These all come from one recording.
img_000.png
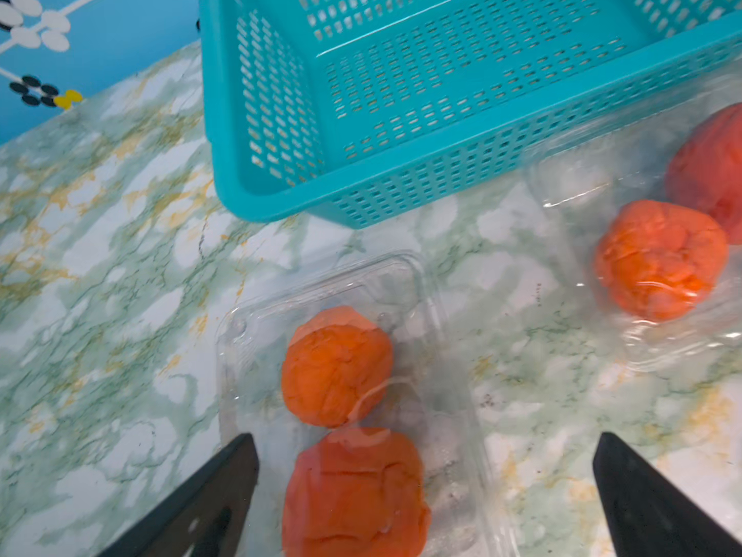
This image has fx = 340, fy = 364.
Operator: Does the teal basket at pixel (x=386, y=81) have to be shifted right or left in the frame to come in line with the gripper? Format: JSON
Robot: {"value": "right"}
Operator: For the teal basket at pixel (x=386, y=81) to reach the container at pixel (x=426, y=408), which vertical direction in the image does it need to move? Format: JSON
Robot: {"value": "down"}
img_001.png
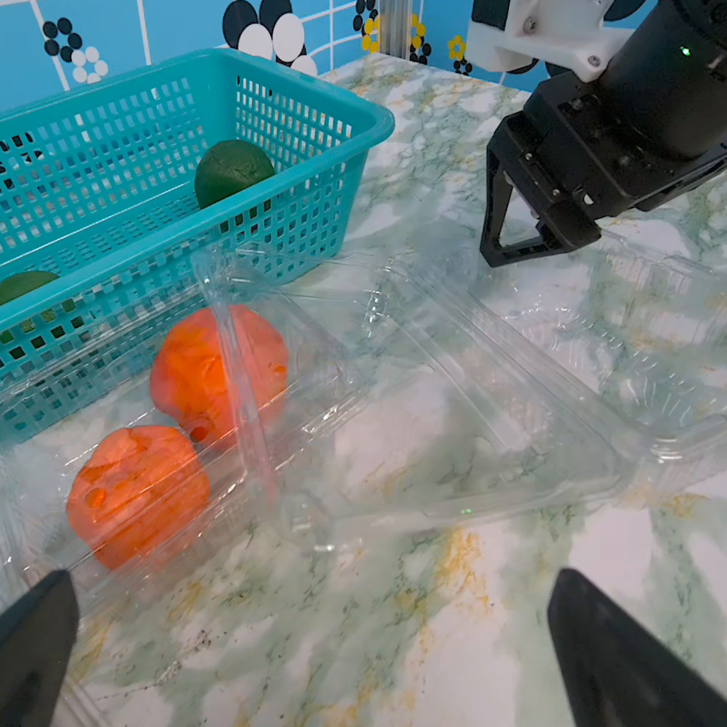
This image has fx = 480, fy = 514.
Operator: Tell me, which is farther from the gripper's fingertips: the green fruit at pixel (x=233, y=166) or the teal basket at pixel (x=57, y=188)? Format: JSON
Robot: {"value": "teal basket"}
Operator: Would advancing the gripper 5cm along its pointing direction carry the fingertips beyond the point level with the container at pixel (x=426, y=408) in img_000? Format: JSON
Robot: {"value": false}
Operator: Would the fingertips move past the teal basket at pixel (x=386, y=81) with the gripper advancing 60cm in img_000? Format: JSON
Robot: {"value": true}
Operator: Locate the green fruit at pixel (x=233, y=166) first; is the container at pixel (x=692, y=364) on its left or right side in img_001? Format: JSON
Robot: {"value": "right"}
